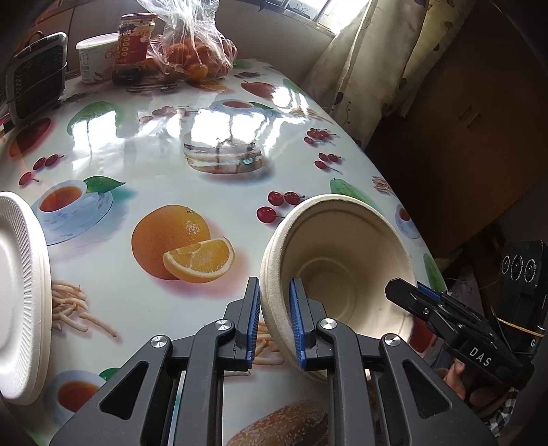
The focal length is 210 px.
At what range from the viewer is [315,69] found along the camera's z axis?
1.915 feet

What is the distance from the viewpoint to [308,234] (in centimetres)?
15.3

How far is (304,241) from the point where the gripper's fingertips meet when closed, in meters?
0.04

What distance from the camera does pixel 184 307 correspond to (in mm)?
130

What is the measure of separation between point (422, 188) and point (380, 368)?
3.210 feet

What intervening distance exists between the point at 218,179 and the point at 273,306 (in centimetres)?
14.3

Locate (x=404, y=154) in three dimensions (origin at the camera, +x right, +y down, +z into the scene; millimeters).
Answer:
(618, -355, 798)

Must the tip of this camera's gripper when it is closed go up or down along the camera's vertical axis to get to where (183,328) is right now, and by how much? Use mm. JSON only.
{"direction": "down", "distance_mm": 32}

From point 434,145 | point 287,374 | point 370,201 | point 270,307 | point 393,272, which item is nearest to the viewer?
point 270,307

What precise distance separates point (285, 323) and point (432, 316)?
109 mm

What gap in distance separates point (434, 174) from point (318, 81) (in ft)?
2.05

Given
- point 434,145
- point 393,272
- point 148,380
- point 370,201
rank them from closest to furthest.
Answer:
point 148,380 < point 393,272 < point 370,201 < point 434,145

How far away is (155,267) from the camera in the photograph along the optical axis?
135mm

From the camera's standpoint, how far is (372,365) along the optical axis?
0.06 m

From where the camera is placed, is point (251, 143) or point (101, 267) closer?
point (101, 267)

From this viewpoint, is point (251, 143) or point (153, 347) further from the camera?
point (251, 143)

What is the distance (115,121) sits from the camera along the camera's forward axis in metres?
0.18

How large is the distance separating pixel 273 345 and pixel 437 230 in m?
0.96

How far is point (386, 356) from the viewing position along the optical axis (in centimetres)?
5.7

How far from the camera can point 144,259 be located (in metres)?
0.13

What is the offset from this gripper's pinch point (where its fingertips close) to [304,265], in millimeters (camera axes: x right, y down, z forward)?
(26, -7, 34)

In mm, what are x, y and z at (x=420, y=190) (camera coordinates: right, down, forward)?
(671, -181, 775)

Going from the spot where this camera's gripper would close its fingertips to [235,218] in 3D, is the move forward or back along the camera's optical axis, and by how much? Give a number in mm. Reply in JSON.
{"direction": "forward", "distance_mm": 55}

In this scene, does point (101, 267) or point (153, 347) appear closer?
point (153, 347)

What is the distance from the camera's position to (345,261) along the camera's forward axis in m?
0.17

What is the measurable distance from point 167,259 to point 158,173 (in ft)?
0.29

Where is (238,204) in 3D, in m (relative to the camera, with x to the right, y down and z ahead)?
(-0.032, -0.024, 0.194)
